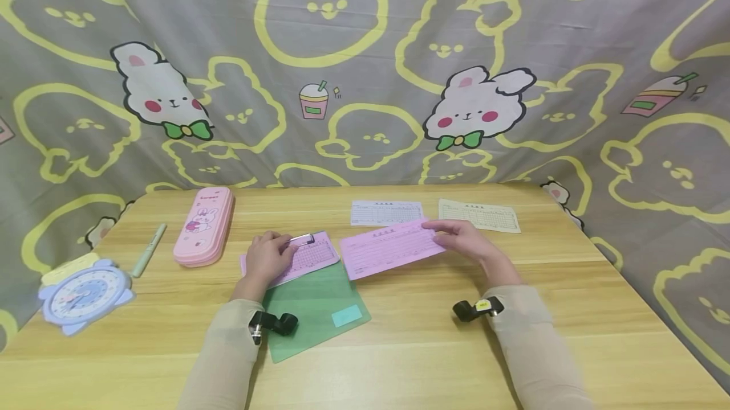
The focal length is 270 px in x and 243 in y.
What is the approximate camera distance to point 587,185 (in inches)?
21.80

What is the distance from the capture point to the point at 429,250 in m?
0.456

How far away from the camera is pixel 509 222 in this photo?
1.914 ft

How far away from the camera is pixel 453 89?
1.650 ft

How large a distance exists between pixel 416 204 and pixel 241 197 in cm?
42.5

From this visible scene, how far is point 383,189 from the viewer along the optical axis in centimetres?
67.4

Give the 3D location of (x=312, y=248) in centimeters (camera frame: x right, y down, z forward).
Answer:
(-10.4, 9.3, 52.1)

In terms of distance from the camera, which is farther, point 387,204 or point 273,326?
point 387,204

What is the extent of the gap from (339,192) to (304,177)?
9.6cm

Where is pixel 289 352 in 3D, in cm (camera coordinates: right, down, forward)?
(-10.9, 23.5, 38.4)

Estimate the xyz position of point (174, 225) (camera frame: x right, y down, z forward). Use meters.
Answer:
(-0.420, 0.049, 0.586)

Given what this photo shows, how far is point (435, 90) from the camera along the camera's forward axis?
0.501 m

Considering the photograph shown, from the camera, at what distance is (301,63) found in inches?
17.91

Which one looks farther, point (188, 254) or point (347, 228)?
point (347, 228)

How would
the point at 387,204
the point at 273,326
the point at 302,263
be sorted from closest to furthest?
the point at 273,326
the point at 302,263
the point at 387,204

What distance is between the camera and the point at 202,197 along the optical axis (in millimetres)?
578

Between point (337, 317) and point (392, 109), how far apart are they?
436 millimetres

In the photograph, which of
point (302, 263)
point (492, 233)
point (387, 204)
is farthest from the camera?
point (387, 204)

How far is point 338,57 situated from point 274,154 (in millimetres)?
261

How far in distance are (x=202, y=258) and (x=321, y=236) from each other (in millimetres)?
218

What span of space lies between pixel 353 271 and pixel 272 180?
346mm

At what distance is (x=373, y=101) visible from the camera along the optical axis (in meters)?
0.516

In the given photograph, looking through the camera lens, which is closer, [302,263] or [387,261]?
[387,261]
